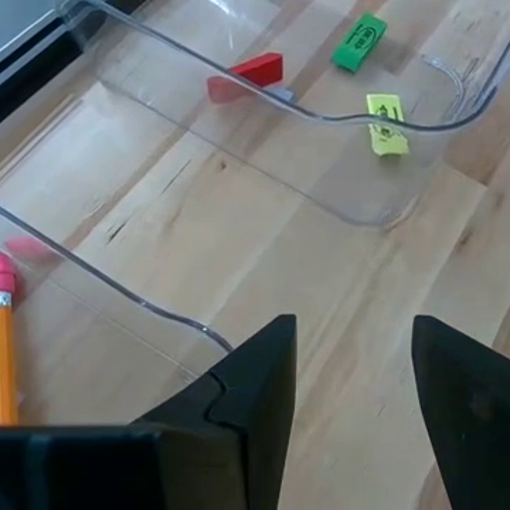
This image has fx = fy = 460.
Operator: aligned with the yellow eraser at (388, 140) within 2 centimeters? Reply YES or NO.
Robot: NO
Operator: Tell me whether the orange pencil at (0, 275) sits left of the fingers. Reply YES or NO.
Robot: YES
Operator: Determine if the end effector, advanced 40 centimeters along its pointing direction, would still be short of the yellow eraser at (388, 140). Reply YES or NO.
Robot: NO
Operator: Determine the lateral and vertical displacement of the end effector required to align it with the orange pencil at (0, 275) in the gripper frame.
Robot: The sideways and vertical offset from the gripper's axis to the orange pencil at (0, 275) is 17.6 centimeters to the left and 3.3 centimeters down.
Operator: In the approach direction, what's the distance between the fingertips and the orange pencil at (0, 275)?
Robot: 12.1 centimeters along the approach axis.
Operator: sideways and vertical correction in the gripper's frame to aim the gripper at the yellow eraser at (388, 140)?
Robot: Move 3.4 centimeters to the right and 2.6 centimeters up.
